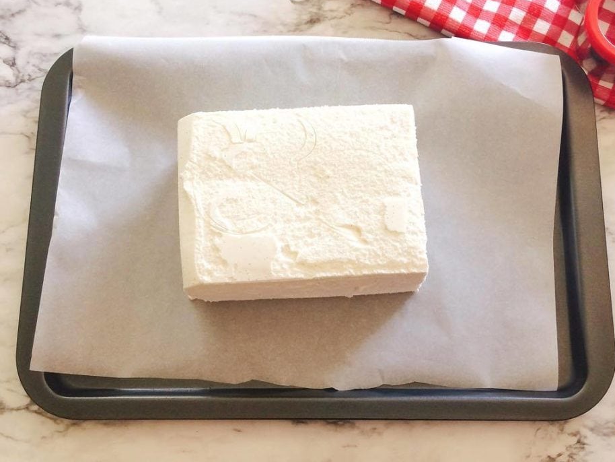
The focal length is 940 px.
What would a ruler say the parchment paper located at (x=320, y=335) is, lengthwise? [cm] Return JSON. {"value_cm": 36.0}
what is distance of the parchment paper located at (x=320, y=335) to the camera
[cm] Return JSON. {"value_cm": 66.7}
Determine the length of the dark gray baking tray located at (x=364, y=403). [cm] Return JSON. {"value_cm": 41.5}
